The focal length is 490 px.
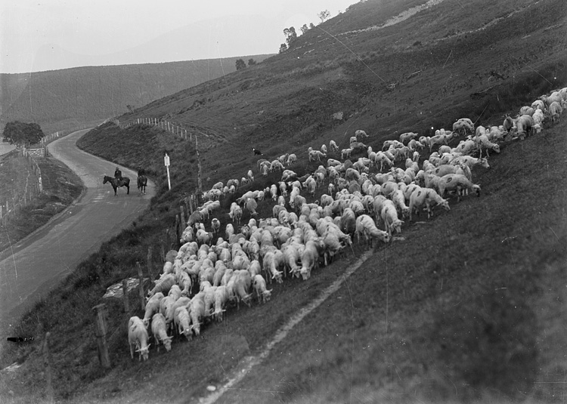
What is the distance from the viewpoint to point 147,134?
7488 centimetres

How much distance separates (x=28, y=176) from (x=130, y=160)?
15763 mm

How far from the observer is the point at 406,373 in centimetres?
909

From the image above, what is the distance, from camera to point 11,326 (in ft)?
66.0

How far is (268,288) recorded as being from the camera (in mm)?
16625

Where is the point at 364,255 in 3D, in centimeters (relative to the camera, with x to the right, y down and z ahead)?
(269, 179, 1639)

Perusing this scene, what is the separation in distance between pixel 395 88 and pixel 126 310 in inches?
1748

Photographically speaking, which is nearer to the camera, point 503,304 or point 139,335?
point 503,304

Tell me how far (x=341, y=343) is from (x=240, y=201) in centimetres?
1889

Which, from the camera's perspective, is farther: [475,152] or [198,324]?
[475,152]

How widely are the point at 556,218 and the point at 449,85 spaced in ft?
118

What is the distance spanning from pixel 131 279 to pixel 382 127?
82.6ft

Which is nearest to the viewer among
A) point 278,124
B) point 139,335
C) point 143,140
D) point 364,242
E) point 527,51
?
point 139,335

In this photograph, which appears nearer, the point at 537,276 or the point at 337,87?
the point at 537,276

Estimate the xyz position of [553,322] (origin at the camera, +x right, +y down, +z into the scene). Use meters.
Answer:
(4.83, 2.17, 8.80)

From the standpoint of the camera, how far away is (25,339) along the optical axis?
56.0 feet

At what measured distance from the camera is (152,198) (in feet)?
138

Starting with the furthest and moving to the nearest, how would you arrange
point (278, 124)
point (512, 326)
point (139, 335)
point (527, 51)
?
point (278, 124) > point (527, 51) > point (139, 335) > point (512, 326)

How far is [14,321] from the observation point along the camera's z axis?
20.5 m

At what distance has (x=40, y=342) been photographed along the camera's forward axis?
61.1 feet

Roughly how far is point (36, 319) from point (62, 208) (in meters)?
21.2

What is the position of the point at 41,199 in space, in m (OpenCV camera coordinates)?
(-20.00, -0.19, 40.66)

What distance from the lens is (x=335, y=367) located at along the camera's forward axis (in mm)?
10039
